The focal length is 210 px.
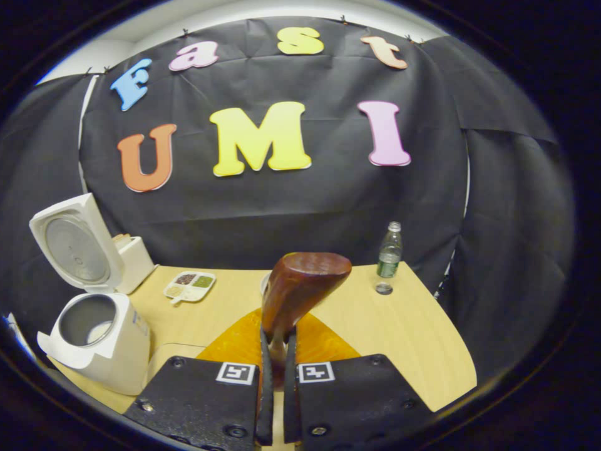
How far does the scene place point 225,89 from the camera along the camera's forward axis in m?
0.57

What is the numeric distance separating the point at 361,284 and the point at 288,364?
0.55m

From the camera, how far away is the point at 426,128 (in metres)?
0.64

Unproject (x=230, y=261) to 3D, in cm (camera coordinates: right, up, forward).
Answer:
(-27.8, -16.5, 75.9)

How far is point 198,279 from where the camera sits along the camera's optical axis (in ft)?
1.91

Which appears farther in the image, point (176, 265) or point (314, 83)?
point (176, 265)

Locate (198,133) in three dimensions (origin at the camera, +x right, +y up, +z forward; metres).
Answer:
(-0.371, 0.399, 0.610)

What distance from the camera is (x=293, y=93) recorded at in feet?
1.97

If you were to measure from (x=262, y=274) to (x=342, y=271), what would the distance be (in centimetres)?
60.3

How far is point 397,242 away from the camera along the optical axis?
0.47m

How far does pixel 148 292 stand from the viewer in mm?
491

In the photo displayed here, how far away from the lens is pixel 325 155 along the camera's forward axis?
2.202 ft

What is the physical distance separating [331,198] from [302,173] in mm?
143

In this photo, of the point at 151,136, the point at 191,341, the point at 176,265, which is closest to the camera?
the point at 191,341

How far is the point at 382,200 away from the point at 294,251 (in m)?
0.41

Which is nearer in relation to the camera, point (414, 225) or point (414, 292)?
point (414, 292)

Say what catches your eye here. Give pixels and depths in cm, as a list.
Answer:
- table (411, 338): 33.5 cm
- plastic bottle (388, 258): 47.7 cm
- white toaster (135, 264): 51.4 cm
- wooden spoon (299, 294): 8.1 cm

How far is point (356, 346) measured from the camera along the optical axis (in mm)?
343
